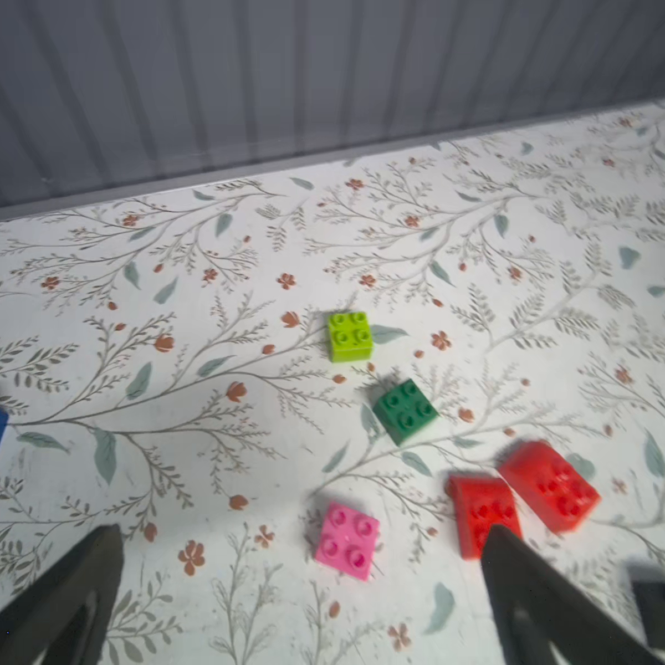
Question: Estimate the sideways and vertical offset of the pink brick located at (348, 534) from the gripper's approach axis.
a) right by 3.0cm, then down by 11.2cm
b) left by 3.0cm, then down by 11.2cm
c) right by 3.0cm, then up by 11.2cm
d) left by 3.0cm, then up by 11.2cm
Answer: a) right by 3.0cm, then down by 11.2cm

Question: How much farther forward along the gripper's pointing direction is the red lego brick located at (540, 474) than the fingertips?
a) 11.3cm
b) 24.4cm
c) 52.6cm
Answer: a) 11.3cm

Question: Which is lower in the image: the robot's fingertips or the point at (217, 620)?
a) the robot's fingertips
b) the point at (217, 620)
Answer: b) the point at (217, 620)

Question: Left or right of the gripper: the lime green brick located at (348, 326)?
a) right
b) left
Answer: a) right

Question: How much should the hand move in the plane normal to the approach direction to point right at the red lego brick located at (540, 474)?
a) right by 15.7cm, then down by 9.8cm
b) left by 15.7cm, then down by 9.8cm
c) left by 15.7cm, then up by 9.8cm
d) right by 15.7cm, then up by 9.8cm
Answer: a) right by 15.7cm, then down by 9.8cm

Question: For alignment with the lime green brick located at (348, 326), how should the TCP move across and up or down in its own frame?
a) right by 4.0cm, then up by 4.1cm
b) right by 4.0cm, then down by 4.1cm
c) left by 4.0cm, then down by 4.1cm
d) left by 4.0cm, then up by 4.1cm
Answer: b) right by 4.0cm, then down by 4.1cm

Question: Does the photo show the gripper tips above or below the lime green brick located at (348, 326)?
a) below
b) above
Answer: a) below

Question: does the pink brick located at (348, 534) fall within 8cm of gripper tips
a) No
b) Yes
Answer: a) No

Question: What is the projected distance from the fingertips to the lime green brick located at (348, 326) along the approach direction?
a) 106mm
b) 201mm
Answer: b) 201mm

